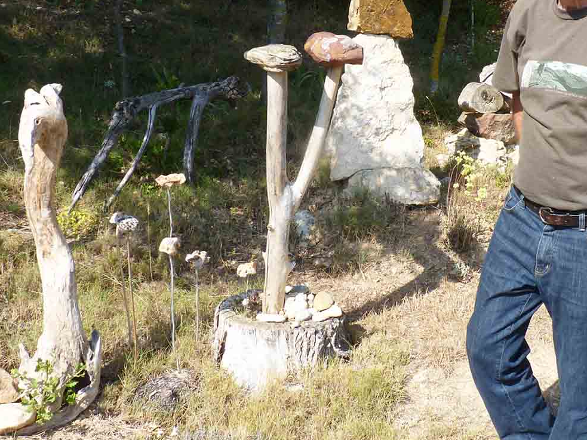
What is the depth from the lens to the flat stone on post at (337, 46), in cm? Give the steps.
Edge pixels: (304, 48), (362, 48)
Actual size across the line of sight ≈ 25.8 cm
Apparent size = 362 − 304 = 58 px
Focal length ≈ 750 px
Distance = focal length × actual size ÷ apparent size = 750 × 25.8 ÷ 58 = 333.6 cm
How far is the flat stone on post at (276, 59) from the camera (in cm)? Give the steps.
Edge pixels: (244, 57), (301, 57)
Actual size across the line of sight ≈ 24.4 cm
Apparent size = 301 − 244 = 57 px
Distance = focal length × actual size ÷ apparent size = 750 × 24.4 ÷ 57 = 321.1 cm
